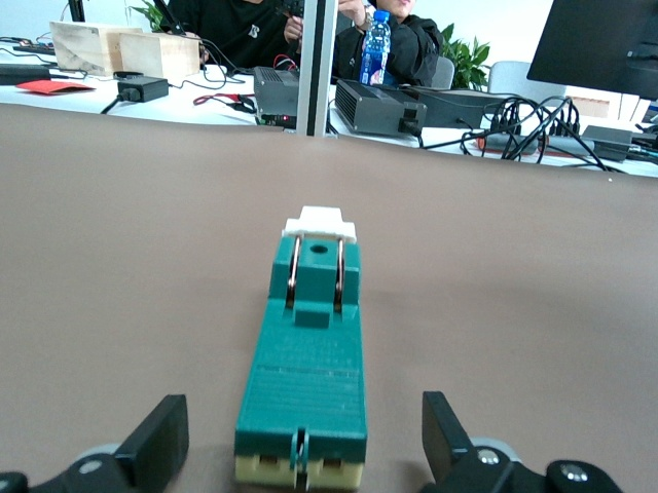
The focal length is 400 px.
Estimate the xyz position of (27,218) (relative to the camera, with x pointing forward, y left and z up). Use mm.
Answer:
(280, 216, 23)

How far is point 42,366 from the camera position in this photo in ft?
0.556

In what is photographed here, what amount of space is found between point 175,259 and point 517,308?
0.218m

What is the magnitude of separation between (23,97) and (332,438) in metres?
0.755

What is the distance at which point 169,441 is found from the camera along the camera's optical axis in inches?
5.24

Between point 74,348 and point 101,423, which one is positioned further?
point 74,348

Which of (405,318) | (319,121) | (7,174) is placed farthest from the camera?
(319,121)

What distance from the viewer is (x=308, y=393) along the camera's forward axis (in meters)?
0.135

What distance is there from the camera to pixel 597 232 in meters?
0.374

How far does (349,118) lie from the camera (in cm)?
68.3

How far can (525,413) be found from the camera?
0.175 meters

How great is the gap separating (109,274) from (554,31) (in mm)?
867

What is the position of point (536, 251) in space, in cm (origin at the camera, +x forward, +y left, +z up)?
(32.3, -16.6, 0.0)

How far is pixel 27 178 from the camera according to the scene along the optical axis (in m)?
0.342

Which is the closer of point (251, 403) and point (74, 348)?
point (251, 403)

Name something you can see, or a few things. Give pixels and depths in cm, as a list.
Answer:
- switch [308,350]: 15.2 cm

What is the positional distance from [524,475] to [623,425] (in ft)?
0.357

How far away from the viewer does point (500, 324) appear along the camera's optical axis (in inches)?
9.11
